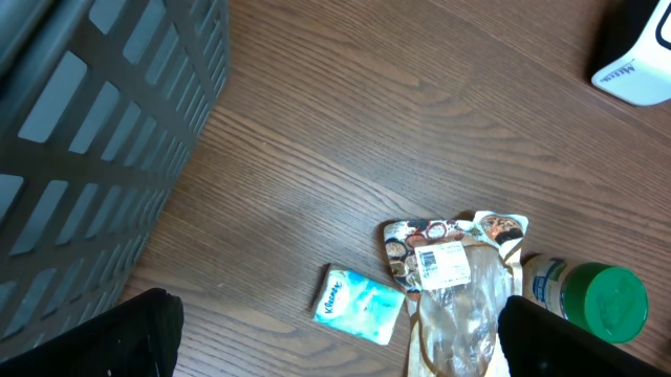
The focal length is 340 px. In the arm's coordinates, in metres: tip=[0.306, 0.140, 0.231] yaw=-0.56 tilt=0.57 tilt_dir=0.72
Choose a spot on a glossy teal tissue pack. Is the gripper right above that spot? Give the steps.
Glossy teal tissue pack: at (358, 304)
Going straight down, the gripper lands at: (291, 244)
Offset right in the image ≈ 0.060 m
Offset up in the image ≈ -0.052 m
Image right, in the arm's axes = (cos(yaw), sin(yaw)) = (cos(-0.56), sin(-0.56)) = (0.847, -0.531)
Image up, in the arm's axes = (-sin(yaw), cos(yaw)) = (0.531, 0.847)
Move = offset right × image right + offset up × image up = 0.060 × (0.847, -0.531) + (-0.052) × (0.531, 0.847) = (0.023, -0.076) m
Goal = tip + move = (0.306, 0.140) + (0.023, -0.076) = (0.329, 0.064) m
Distance to move = √(0.023² + (-0.076)²) = 0.079 m
Lined up (within 0.02 m)? 0.079 ≥ 0.02, so no
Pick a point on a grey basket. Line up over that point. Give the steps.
Grey basket: at (115, 64)
Going straight down, the gripper lands at: (291, 244)
Offset right in the image ≈ -0.074 m
Offset up in the image ≈ 0.080 m
Image right, in the arm's axes = (cos(yaw), sin(yaw)) = (cos(-0.56), sin(-0.56)) = (0.847, -0.531)
Image up, in the arm's axes = (-sin(yaw), cos(yaw)) = (0.531, 0.847)
Move = offset right × image right + offset up × image up = -0.074 × (0.847, -0.531) + 0.080 × (0.531, 0.847) = (-0.020, 0.107) m
Goal = tip + move = (0.306, 0.140) + (-0.020, 0.107) = (0.286, 0.247) m
Distance to move = √((-0.020)² + 0.107²) = 0.109 m
Lined up already (within 0.02 m)? 0.109 ≥ 0.02, so no
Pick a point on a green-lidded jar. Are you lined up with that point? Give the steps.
Green-lidded jar: at (592, 292)
Going straight down, the gripper lands at: (291, 244)
Offset right in the image ≈ 0.253 m
Offset up in the image ≈ -0.036 m
Image right, in the arm's axes = (cos(yaw), sin(yaw)) = (cos(-0.56), sin(-0.56)) = (0.847, -0.531)
Image up, in the arm's axes = (-sin(yaw), cos(yaw)) = (0.531, 0.847)
Move = offset right × image right + offset up × image up = 0.253 × (0.847, -0.531) + (-0.036) × (0.531, 0.847) = (0.195, -0.165) m
Goal = tip + move = (0.306, 0.140) + (0.195, -0.165) = (0.501, -0.025) m
Distance to move = √(0.195² + (-0.165)²) = 0.255 m
Lined up (within 0.02 m)? 0.255 ≥ 0.02, so no
